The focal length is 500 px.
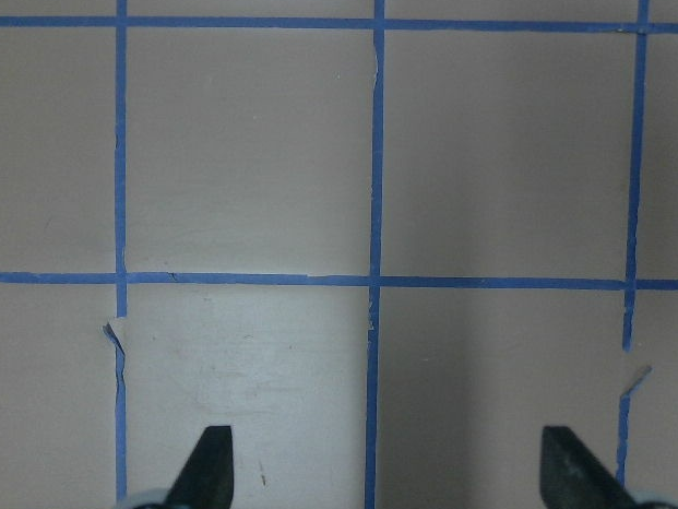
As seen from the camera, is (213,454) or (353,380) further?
(353,380)

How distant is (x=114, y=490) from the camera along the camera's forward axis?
49.3cm

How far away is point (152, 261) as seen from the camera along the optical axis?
0.480 meters

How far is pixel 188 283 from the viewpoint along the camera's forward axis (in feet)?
1.575

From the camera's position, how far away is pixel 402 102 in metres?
0.467

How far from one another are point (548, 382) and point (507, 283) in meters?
0.104

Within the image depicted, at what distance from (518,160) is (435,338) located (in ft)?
0.603

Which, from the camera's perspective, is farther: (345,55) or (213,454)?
(345,55)

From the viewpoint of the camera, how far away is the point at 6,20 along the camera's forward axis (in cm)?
46.9

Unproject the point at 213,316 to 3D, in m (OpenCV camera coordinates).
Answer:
(-0.119, 0.059, 0.481)

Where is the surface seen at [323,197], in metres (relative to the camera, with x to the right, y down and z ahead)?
(-0.014, -0.054, 0.473)

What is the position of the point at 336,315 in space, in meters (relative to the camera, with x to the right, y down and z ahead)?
(-0.002, 0.057, 0.479)

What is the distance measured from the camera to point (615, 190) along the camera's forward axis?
0.468m

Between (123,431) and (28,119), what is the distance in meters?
0.309

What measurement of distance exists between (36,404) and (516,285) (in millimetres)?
474

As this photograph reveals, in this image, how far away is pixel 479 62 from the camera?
464 millimetres

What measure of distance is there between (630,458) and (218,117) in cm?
50.9

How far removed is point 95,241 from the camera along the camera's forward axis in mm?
480

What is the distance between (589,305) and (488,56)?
0.824 ft

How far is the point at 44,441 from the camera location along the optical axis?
19.34 inches
